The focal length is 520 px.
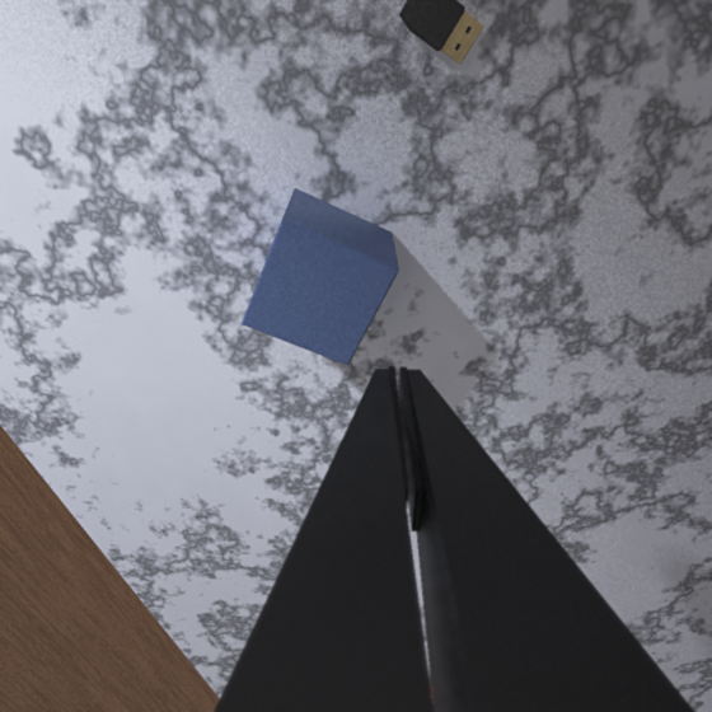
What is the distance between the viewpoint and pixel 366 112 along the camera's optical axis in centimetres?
20.6

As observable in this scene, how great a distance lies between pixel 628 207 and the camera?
0.740ft

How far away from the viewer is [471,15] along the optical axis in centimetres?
18.4

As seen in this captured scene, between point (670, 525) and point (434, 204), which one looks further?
point (670, 525)

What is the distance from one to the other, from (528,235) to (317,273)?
0.335 feet

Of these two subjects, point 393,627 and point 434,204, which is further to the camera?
point 434,204

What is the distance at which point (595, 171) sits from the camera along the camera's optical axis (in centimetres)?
21.8

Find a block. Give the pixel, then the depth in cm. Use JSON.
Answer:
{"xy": [322, 279], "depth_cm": 19.3}

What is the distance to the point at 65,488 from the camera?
0.311 metres

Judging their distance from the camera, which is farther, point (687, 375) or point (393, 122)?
point (687, 375)

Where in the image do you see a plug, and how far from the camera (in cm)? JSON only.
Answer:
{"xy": [443, 26], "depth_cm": 18.5}

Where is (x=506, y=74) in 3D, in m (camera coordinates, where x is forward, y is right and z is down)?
(0.199, 0.058, -0.108)

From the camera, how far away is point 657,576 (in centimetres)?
35.5

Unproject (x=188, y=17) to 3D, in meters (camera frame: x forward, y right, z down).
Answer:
(0.189, -0.061, -0.123)

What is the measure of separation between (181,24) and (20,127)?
0.257ft

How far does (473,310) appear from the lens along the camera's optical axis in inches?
9.88

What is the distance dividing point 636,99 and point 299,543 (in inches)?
8.60

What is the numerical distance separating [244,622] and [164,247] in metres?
0.285

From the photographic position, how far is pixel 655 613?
377 millimetres
